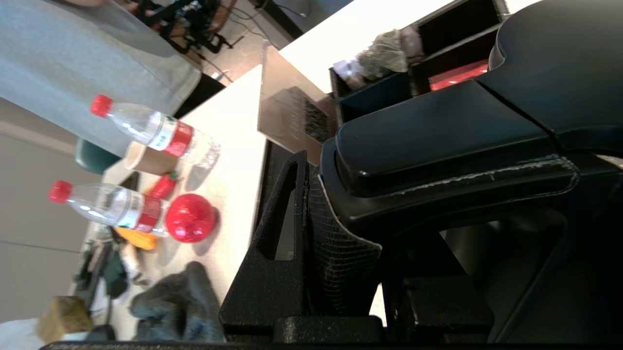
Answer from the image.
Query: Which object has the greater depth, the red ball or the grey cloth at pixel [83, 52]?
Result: The grey cloth
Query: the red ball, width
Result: 2.9 in
